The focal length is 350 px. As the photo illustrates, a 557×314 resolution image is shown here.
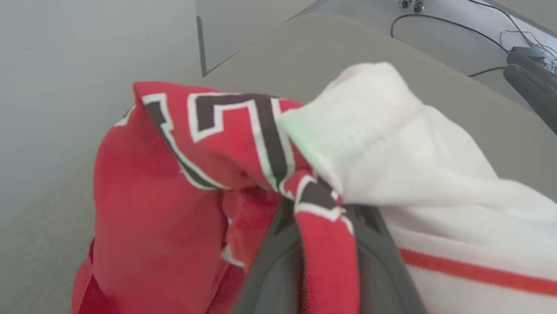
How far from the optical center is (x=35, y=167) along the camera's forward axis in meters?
0.522

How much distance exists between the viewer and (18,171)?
0.504 metres

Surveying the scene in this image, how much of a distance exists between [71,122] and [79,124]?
0.015 meters

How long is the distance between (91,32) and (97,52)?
1.19 inches

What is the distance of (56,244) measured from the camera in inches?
12.22

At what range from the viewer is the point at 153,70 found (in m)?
0.613

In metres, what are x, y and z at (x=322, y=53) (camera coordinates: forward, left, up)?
(0.539, -0.069, 0.162)

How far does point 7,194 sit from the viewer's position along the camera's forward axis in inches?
19.96

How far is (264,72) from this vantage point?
0.484m

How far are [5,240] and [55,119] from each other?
238mm

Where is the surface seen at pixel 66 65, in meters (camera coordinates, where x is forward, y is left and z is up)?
(0.479, 0.267, 0.117)

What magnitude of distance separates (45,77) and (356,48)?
434mm

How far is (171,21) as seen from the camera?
0.585 m

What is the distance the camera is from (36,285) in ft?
0.943

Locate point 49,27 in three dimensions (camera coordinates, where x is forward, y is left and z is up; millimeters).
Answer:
(435, 263, 150)

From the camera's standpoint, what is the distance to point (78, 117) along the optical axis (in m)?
0.537

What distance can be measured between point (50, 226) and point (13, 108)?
0.213 m
